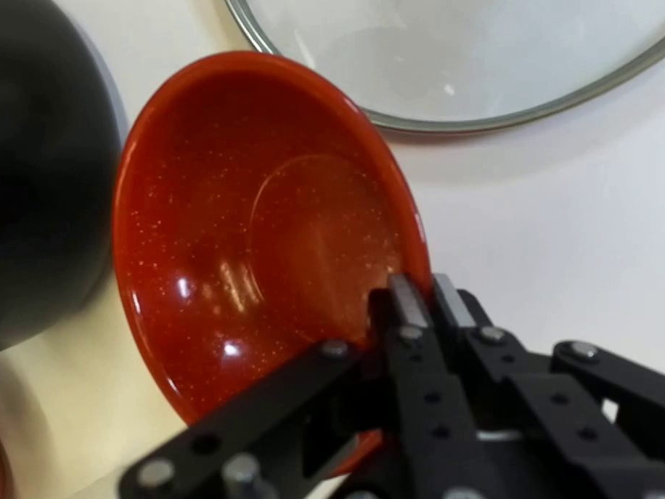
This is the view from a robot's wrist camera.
Q: Which of pixel (480,415) and the bowl located at (260,221) is at the front, depth-wise?
A: Comparing pixel (480,415) with the bowl located at (260,221), the nearer to the camera is pixel (480,415).
Q: how much further is pixel (78,226) than pixel (428,124) from the cam
(Unit: mm)
A: The depth gap between pixel (428,124) and the farther pixel (78,226) is 44 mm.
Q: Length of the straight line joining the bowl located at (260,221) and the lid located at (464,54)? (Unit: mm)
A: The bowl located at (260,221) and the lid located at (464,54) are 119 mm apart.
Q: Compute the depth of the lid located at (464,54) in camera coordinates. (Unit: mm)
A: The lid located at (464,54) appears at a camera distance of 233 mm.
Q: Work out how far pixel (419,250) is from the camera's viewpoint. (Unit: mm)
A: Pixel (419,250) appears at a camera distance of 166 mm.
Q: What distance separates pixel (411,82) from the camera? (Unit: mm)
A: Pixel (411,82) lies at roughly 244 mm from the camera.
Q: Looking at this photo, what's the depth of pixel (342,303)? (Unit: mm)
A: The distance from the camera to pixel (342,303) is 238 mm.
